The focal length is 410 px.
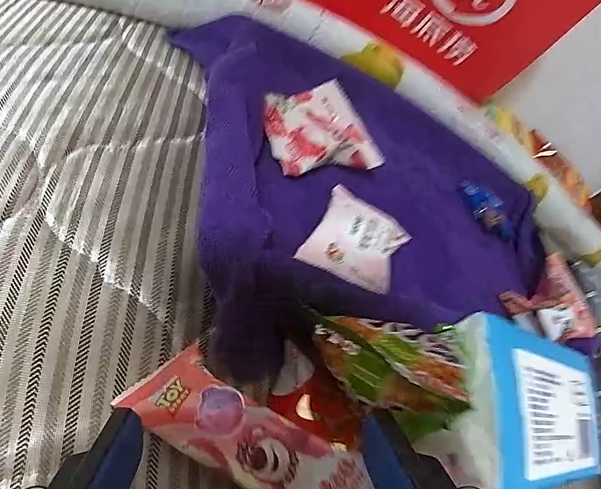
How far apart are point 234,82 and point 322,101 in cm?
8.9

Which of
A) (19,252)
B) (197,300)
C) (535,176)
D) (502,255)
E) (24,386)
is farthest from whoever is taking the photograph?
(535,176)

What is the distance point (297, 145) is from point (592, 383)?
25.7cm

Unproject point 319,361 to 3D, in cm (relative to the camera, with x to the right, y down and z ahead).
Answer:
(0.8, 4.5, 15.5)

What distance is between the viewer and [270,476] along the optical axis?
0.108 metres

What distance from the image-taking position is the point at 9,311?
12.0 cm

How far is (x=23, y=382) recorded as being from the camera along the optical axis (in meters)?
0.111

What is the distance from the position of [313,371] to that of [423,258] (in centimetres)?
14.1

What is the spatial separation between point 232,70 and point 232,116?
3.9 cm

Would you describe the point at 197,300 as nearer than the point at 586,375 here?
Yes

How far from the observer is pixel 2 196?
141 mm

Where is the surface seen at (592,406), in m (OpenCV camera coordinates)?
(0.205, 0.098, 0.214)

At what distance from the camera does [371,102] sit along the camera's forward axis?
1.023ft

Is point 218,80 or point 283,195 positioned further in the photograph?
point 283,195

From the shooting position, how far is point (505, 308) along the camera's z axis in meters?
0.299

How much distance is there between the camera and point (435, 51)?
1.135 feet

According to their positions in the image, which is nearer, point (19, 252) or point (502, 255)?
point (19, 252)

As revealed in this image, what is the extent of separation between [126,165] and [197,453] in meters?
0.136

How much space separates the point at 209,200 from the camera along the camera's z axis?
5.73 inches

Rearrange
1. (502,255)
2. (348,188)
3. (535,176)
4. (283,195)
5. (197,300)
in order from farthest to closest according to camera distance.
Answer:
(535,176) → (502,255) → (348,188) → (283,195) → (197,300)

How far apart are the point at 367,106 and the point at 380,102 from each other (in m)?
0.013

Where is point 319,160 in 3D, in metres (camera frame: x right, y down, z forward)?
(0.011, -0.048, 0.234)

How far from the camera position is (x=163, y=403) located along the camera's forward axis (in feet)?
0.399
